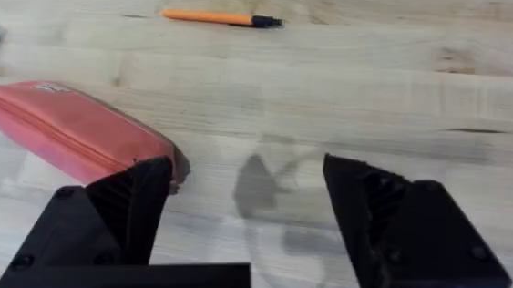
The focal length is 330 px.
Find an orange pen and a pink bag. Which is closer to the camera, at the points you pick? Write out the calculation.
Orange pen: pixel (256, 21), depth: about 37.2 cm
Pink bag: pixel (87, 138), depth: about 32.3 cm
Depths: 32.3 < 37.2
Closer: pink bag
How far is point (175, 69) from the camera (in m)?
0.401
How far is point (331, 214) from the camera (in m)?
0.360
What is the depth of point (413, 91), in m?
0.354
